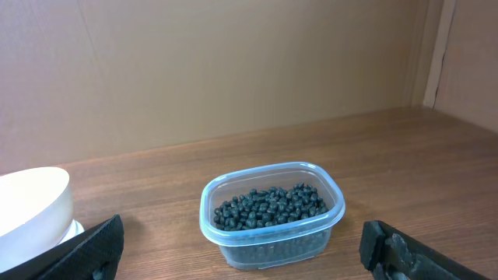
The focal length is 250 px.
### The white bowl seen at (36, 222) left of the gripper?
yes

### How far must the jaws travel forward to reach the level of the white bowl in mm? Use a full sentence.
The white bowl lies ahead of the gripper tips, along the gripper axis, by 133 mm.

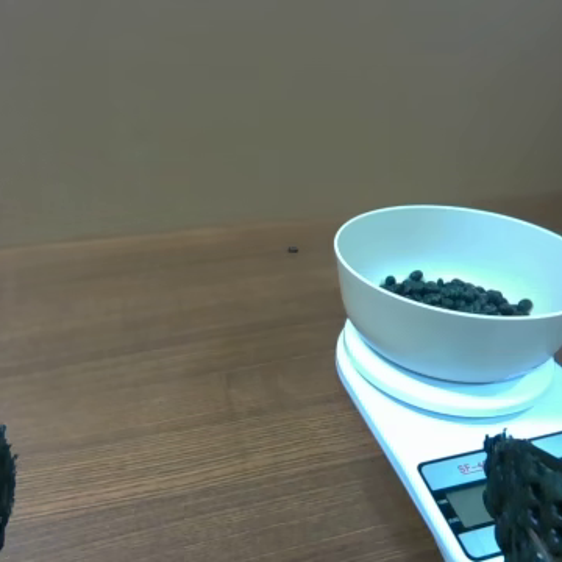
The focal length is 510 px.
### The scale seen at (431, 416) left of the gripper?
no

### How far must the jaws travel forward to reach the level of the scale in mm? Use a full sentence.
The scale lies ahead of the gripper tips, along the gripper axis, by 171 mm.

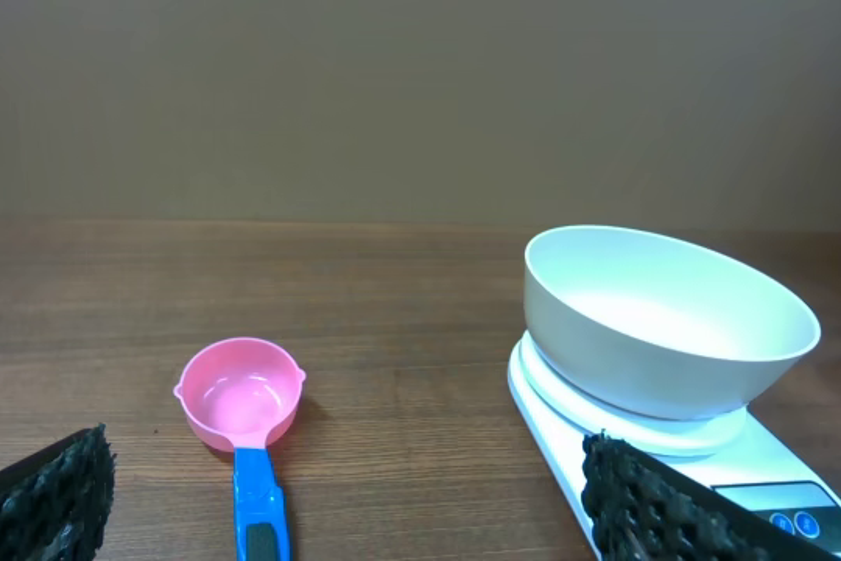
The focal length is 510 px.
### The white bowl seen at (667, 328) left of the gripper?
no

### How far must the jaws travel forward to reach the level of the scale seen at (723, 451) in mm? Use a full sentence.
The scale lies ahead of the gripper tips, along the gripper axis, by 157 mm.

